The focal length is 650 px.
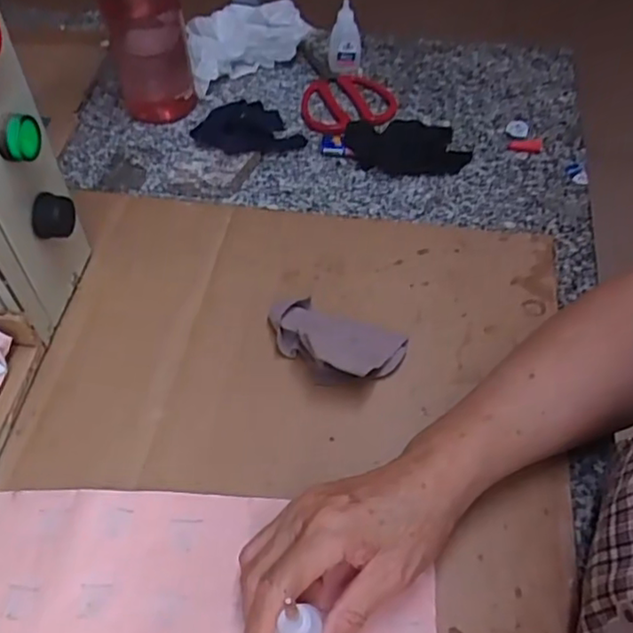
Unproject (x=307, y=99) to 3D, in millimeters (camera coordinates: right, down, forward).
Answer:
(-9, -229, 689)

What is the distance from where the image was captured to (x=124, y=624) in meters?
0.36

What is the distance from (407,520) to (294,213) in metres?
0.32

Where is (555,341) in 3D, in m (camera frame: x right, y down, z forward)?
(0.152, 0.016, 0.417)

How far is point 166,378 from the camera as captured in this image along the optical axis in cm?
46.4

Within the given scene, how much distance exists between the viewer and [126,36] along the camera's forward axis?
71.7 centimetres

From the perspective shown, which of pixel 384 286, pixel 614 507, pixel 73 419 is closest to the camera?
pixel 614 507

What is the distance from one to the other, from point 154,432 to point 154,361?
6.2cm

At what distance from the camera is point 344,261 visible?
534 mm

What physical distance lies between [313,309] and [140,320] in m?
0.14

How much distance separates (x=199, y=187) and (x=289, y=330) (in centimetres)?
20.1

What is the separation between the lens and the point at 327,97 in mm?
689

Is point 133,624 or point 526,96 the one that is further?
point 526,96

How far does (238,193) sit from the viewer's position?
59.4cm

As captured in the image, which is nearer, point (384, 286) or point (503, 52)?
point (384, 286)

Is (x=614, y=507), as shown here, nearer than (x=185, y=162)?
Yes

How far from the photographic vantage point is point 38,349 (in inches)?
18.21

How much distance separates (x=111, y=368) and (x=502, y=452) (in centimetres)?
28.4

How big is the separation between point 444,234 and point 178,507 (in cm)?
31.3

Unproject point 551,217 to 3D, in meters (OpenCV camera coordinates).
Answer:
(0.206, -0.087, 0.572)

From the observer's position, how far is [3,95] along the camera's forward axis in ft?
1.26

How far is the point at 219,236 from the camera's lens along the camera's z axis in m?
0.56

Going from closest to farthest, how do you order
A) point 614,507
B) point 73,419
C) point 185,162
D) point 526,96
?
point 614,507 < point 73,419 < point 185,162 < point 526,96
